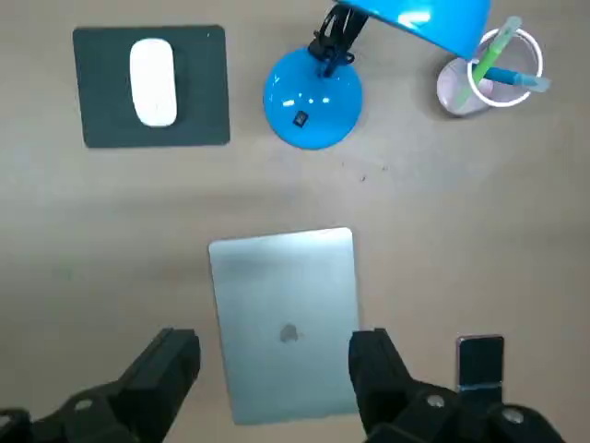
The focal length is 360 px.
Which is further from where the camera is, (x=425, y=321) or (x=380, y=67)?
(x=425, y=321)

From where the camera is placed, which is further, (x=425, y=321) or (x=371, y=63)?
(x=425, y=321)

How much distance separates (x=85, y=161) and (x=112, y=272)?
165mm

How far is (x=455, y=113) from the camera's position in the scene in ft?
1.657

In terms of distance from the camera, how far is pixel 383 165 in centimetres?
51.9

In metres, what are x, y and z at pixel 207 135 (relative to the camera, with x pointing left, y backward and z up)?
(0.128, -0.506, 0.128)

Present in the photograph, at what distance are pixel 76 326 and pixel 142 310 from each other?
10.3cm

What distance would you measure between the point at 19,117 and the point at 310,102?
1.335 ft

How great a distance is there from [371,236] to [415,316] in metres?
0.144

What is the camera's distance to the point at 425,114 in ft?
1.674

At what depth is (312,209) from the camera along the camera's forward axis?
0.525 metres

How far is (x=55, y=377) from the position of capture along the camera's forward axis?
54.6cm

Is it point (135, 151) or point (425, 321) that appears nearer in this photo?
point (135, 151)

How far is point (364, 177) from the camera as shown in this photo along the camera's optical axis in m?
0.520

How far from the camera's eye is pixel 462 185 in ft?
1.723

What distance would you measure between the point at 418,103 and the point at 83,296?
1.867ft

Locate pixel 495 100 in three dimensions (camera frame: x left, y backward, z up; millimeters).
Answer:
(-263, -470, 166)

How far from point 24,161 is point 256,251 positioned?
354 mm

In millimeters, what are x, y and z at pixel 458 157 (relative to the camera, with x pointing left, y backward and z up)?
(-235, -519, 99)

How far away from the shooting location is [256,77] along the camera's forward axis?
0.497 metres

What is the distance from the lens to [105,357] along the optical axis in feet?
1.787
